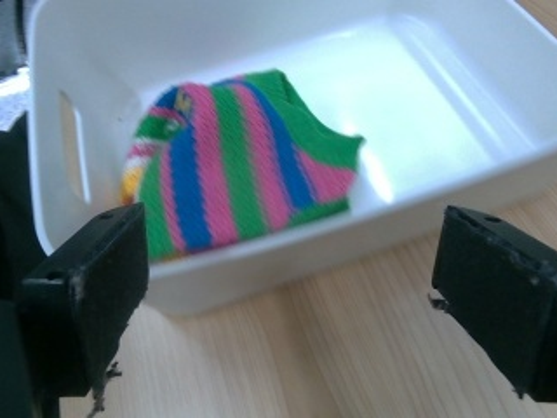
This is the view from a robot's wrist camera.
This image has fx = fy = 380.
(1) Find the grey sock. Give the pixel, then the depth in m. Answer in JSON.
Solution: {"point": null, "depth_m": null}
